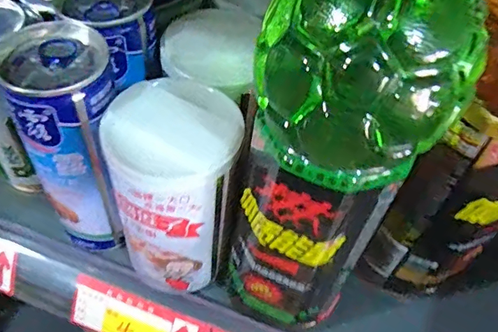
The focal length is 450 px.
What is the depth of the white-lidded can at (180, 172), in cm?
24.3
